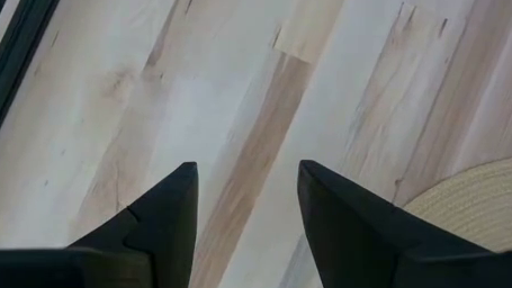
TCP correction for the tan disc (millimetres; positive means right and up): 214, -108
forward reach from the jaw tips to the tan disc (millimetres): 147
